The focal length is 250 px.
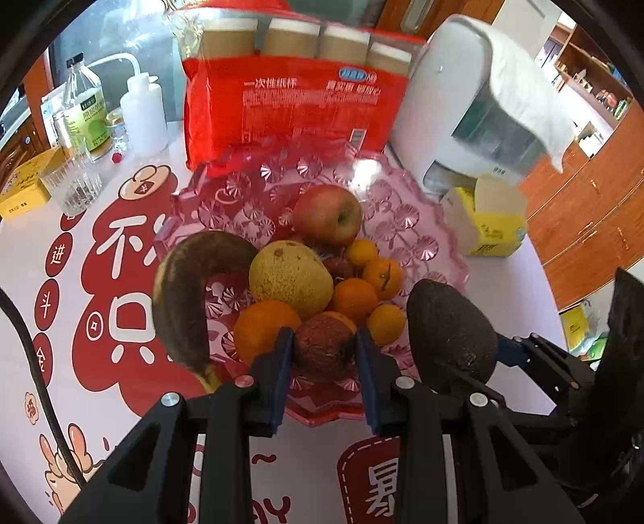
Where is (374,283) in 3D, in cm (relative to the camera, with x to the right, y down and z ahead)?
(4.7, 0.9, 21.2)

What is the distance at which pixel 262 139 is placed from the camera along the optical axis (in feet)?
0.805

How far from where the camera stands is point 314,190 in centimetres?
22.2

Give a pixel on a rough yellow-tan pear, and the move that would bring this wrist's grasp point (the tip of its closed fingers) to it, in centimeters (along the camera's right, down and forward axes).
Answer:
[290, 276], offset (-1.9, -3.3, 3.1)

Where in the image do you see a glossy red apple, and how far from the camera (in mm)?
[328, 215], 215 mm

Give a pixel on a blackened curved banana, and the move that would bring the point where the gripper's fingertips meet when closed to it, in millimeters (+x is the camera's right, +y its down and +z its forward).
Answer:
[188,294], offset (-71, -24, -10)

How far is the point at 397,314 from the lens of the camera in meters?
0.191

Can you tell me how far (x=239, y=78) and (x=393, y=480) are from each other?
0.414m

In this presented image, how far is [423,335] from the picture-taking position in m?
0.131

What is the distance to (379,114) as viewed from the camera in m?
0.271

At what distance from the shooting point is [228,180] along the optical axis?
8.51 inches

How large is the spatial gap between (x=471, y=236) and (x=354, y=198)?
0.191 metres

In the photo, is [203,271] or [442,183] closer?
[203,271]

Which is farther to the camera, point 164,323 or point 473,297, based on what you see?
point 473,297

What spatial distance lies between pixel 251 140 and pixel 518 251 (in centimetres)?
50.4

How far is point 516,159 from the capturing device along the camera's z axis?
0.933 ft

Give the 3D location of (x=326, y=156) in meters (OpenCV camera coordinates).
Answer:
(0.006, -0.132, 0.260)

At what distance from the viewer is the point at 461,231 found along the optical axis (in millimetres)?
313

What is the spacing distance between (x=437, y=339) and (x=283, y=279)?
10.2 centimetres

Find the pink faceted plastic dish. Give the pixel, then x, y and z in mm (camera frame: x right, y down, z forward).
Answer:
(257,193), at (-65, -83, 243)

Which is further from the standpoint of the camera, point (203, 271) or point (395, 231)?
point (395, 231)
